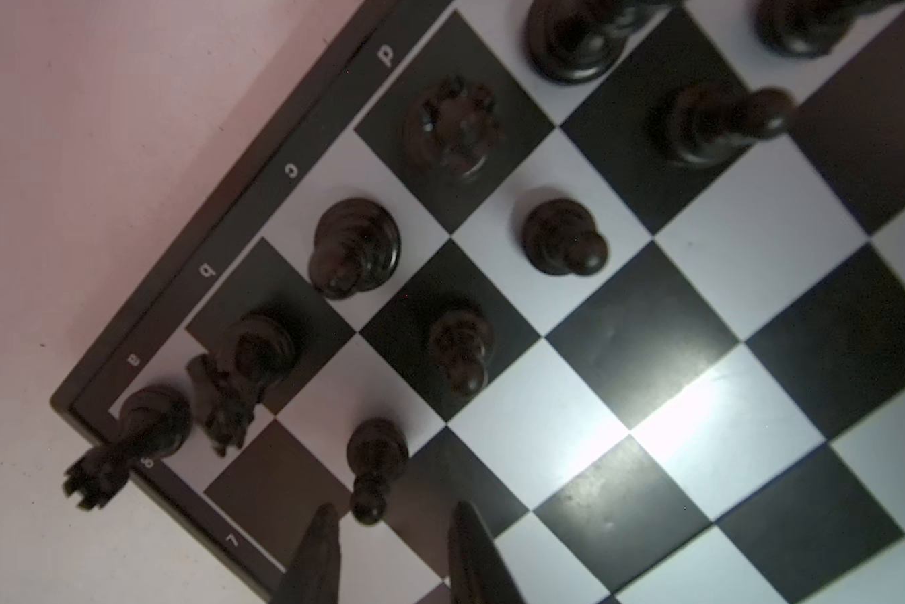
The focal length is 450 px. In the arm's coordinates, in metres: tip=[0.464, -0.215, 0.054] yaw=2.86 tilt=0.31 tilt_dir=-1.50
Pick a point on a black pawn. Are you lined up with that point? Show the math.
Black pawn: pixel (373, 464)
Where the gripper would land: (385, 529)
Gap right in the picture ≈ -0.004 m
Gap up in the picture ≈ 0.008 m
Picture right, in the arm's axes = (cos(yaw), sin(yaw)) = (cos(2.86), sin(2.86)) = (-0.961, 0.278)
Picture up, in the arm's axes = (-sin(yaw), cos(yaw)) = (-0.278, -0.961)
Move = gap right · picture right + gap up · picture up = -0.004 · (-0.961, 0.278) + 0.008 · (-0.278, -0.961) = (0.002, -0.009) m
Target = tip + move = (0.464, -0.215) + (0.002, -0.009) = (0.466, -0.224) m
Distance to move = √(0.002² + (-0.009)²) = 0.009 m
Lined up (within 0.02 m)? 0.009 < 0.02, so yes
